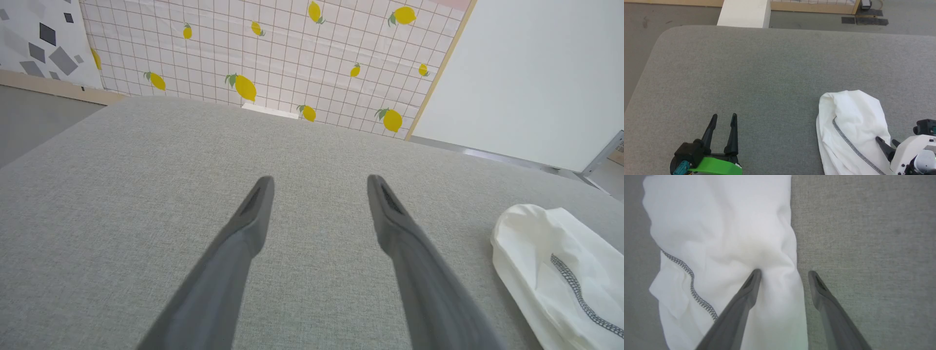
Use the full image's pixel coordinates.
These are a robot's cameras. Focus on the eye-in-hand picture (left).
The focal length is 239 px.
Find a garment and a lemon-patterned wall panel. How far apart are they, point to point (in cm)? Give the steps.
Garment: at (561, 263), depth ≈ 20.7 cm
Lemon-patterned wall panel: at (292, 58), depth ≈ 84.2 cm
Difference across the image ≈ 56.0 cm
Depth difference = 84.2 − 20.7 = 63.5 cm
Straight-line distance = √(difference across the image² + depth difference²) = √(56.0² + 63.5²) = 84.7 cm
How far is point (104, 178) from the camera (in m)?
0.254
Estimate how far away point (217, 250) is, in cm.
7.4
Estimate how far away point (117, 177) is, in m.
0.257
